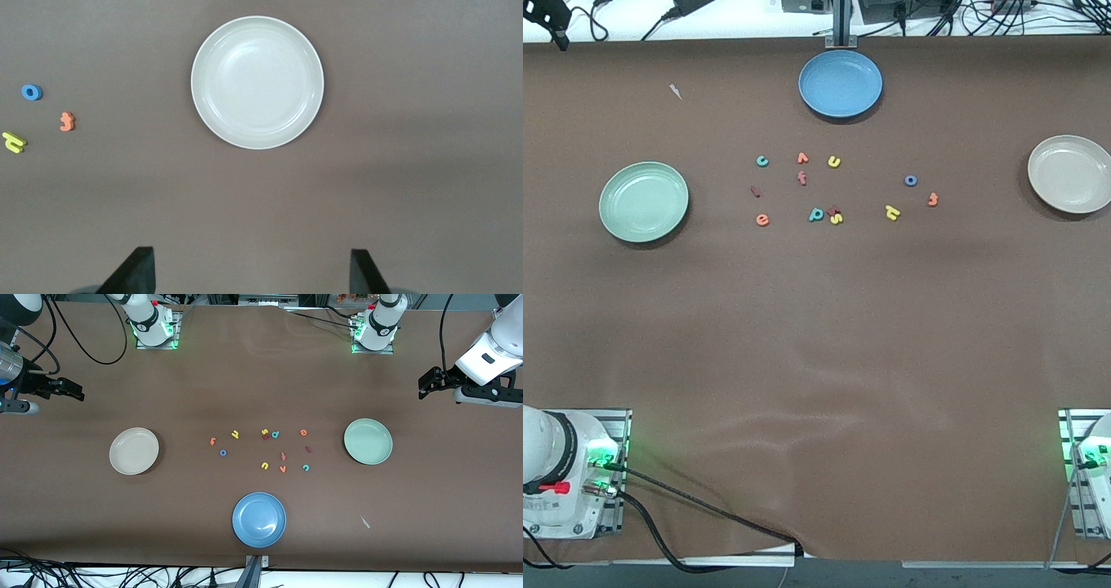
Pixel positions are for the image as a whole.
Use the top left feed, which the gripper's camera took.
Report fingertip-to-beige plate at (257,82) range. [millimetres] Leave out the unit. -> 379
